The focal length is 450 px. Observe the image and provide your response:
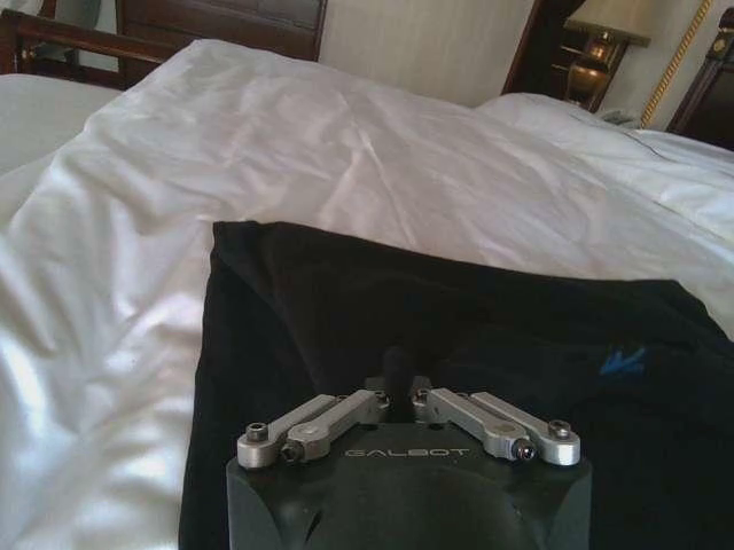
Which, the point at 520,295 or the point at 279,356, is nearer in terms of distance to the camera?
the point at 279,356

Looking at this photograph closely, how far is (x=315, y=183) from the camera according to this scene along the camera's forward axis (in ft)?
1.821

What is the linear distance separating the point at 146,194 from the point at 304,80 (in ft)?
2.560

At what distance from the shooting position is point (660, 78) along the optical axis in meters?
2.277

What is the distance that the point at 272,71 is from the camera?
119.1 cm

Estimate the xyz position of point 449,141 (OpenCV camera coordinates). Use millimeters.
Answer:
(166, -294, 949)

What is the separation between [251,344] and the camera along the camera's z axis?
28.7cm

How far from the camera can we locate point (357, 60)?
10.992 feet

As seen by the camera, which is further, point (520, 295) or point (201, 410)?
point (520, 295)

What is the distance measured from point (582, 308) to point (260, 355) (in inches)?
10.99

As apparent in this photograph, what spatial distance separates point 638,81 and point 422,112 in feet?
6.256

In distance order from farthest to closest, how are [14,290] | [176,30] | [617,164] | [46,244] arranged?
[176,30] → [617,164] → [46,244] → [14,290]

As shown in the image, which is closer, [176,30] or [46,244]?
[46,244]

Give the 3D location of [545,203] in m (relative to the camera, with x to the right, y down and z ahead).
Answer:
(0.289, -0.129, 0.744)

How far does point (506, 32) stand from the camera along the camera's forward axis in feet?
11.339

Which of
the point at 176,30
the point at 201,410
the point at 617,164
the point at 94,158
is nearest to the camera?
the point at 201,410

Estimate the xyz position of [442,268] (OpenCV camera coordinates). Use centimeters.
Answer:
(6.2, -1.1, 39.1)

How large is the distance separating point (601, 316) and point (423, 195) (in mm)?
294

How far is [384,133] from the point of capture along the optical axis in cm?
85.7

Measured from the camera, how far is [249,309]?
30.7 centimetres

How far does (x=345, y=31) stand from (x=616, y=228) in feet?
10.129

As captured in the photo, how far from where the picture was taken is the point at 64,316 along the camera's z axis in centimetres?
27.6

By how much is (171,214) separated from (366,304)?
21.2 centimetres
